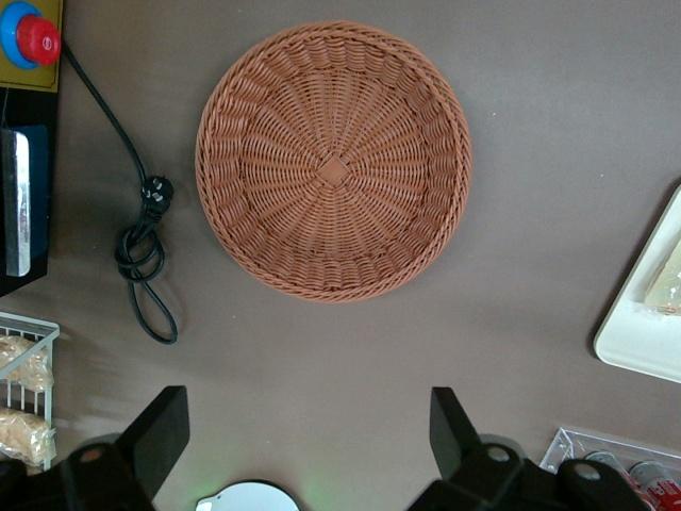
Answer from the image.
Operator: Estimate the camera's range to the spot at x=486, y=392. Give it in mm. No need to be exact. Just the number.
Robot: 586
Operator: How far is the spot at x=32, y=381 from where the picture was taken? Give it in mm. No need to be exact. Just the number.
Robot: 570
Operator: From the camera's viewpoint, is the spot at x=498, y=248 closer in than the spot at x=355, y=478? Reply YES or NO.
Robot: YES.
Operator: Seen from the camera, which is farther off, the spot at x=73, y=349 or the spot at x=422, y=15?
Robot: spot at x=73, y=349
